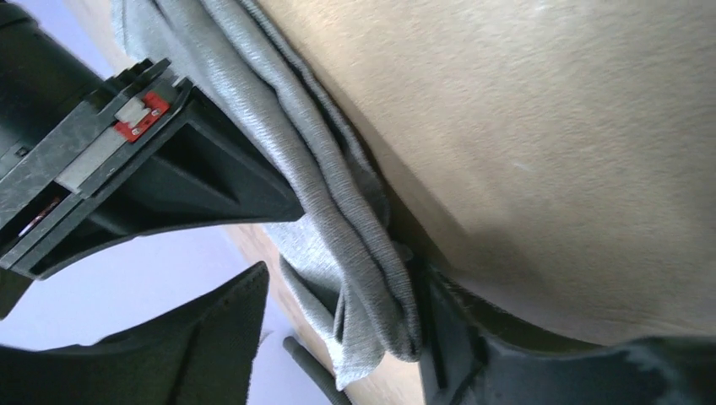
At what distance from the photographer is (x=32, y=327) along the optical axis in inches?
19.66

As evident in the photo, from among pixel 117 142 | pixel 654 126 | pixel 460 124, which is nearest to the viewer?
pixel 654 126

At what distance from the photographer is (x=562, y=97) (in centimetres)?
7.2

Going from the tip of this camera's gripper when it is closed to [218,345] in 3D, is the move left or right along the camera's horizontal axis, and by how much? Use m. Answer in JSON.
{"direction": "left", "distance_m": 0.030}

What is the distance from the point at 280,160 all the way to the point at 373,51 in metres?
0.05

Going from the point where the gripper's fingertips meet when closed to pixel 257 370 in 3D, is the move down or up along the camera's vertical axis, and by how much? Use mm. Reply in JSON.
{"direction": "down", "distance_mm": 242}

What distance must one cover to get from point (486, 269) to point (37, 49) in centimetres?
17.4

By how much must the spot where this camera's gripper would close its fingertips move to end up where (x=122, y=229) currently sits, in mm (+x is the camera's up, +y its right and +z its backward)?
(15, -97, -8)

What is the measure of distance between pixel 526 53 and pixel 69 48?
0.79m

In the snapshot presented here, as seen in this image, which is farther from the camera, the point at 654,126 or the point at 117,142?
the point at 117,142

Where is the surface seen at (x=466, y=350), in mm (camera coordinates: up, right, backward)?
(-34, 25, -86)

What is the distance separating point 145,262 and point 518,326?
62.0 centimetres

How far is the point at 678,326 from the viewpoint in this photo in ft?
0.26

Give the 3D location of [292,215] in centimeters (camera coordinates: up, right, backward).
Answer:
(-0.5, -3.6, -18.7)

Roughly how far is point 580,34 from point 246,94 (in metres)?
0.11

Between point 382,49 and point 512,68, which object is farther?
point 382,49

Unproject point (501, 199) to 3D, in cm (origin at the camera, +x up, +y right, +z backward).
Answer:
(0.2, 3.8, -9.9)

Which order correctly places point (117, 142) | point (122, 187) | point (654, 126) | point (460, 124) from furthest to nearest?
point (122, 187) → point (117, 142) → point (460, 124) → point (654, 126)

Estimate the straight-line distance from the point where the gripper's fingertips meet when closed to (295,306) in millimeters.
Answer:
335

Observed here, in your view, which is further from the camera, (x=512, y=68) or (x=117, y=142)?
(x=117, y=142)

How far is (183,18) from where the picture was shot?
141 millimetres

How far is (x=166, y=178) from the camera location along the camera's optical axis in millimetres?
157

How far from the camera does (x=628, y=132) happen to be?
0.07 metres

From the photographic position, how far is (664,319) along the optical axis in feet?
0.26

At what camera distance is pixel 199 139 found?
0.502 feet

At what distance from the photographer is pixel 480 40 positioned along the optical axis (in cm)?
7.9
